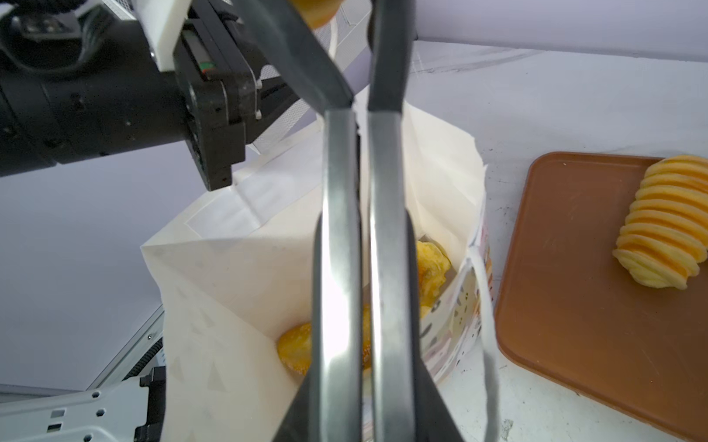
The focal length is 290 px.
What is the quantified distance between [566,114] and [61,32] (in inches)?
21.33

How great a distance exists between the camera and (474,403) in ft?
1.060

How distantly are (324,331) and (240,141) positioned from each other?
124 millimetres

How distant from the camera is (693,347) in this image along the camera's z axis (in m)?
0.263

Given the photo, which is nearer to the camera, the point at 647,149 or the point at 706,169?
the point at 706,169

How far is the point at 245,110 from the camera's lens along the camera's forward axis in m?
0.142

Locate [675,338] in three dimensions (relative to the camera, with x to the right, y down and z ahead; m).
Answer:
(0.300, 0.102, 0.271)

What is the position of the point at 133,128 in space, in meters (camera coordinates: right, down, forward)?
(-0.103, -0.041, 0.140)

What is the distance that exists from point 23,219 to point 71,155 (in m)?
0.472

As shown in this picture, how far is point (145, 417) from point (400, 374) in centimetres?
36.0

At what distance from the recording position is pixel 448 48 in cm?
62.3

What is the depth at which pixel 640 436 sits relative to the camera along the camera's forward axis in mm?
259

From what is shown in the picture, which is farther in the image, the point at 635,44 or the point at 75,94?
the point at 635,44

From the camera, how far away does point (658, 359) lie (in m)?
0.271

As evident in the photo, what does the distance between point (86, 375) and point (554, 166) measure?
0.879 meters

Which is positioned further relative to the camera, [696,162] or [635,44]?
[635,44]

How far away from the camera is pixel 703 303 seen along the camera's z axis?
27.2 centimetres

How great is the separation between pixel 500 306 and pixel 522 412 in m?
0.098

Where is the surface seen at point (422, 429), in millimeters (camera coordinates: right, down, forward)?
(13, 36, 58)

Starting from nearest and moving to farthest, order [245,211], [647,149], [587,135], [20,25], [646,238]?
[20,25]
[245,211]
[646,238]
[647,149]
[587,135]

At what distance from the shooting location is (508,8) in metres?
0.516

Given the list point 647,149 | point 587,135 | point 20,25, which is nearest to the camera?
point 20,25

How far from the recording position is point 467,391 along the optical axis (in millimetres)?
330
